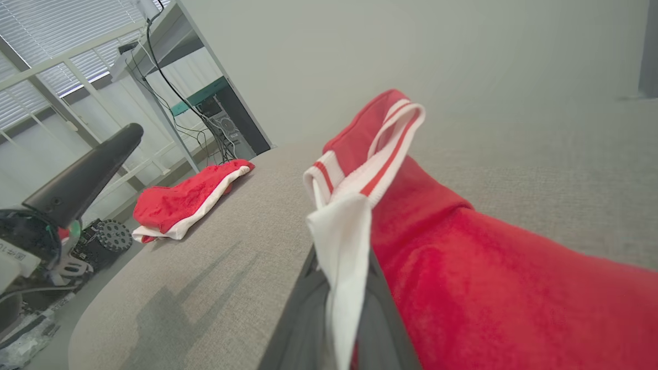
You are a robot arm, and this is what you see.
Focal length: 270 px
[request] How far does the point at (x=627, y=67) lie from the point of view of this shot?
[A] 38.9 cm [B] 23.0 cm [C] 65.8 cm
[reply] A
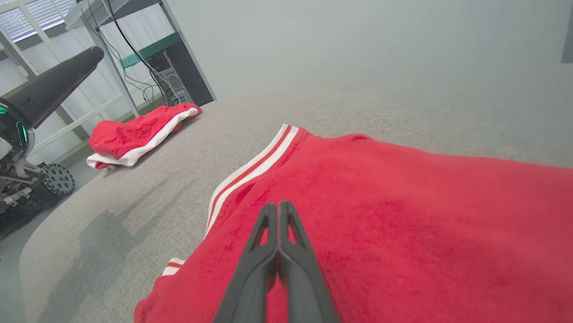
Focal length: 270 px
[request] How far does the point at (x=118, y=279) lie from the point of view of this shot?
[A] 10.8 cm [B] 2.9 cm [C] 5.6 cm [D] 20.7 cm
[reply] D
